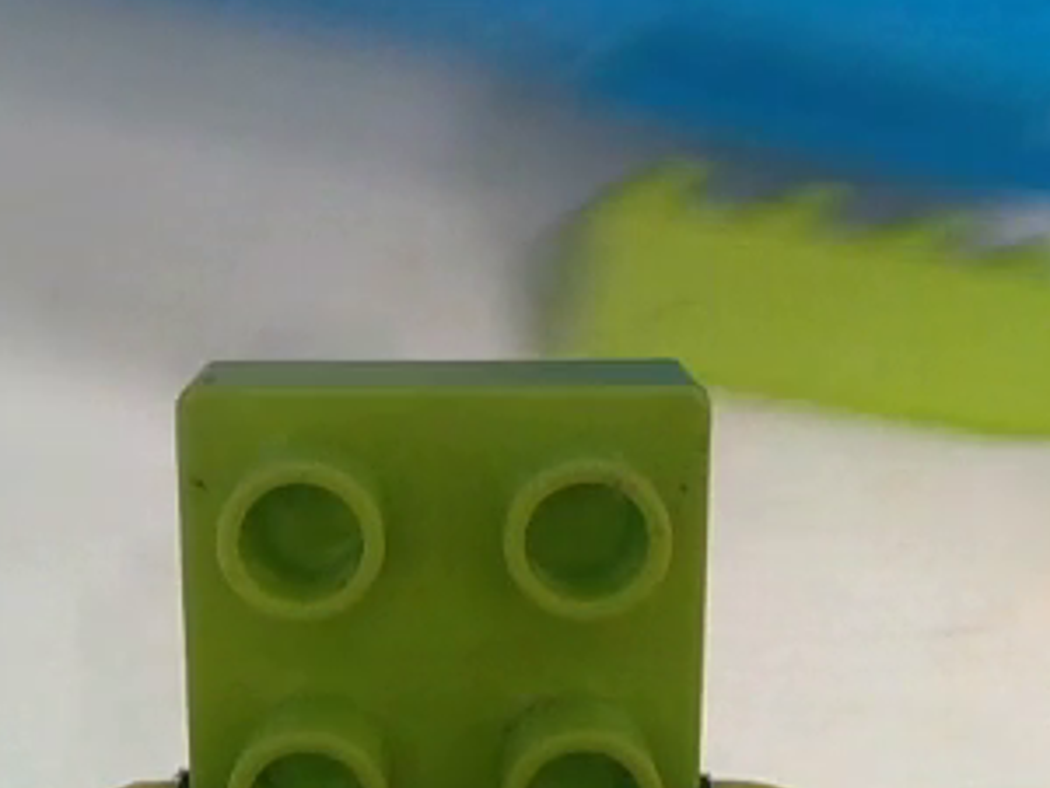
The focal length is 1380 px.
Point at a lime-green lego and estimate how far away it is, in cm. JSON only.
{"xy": [446, 558], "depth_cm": 8.2}
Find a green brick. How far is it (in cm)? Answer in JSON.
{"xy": [789, 302], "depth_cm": 15.8}
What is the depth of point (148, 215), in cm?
18.0
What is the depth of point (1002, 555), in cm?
19.1
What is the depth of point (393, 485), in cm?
8.2
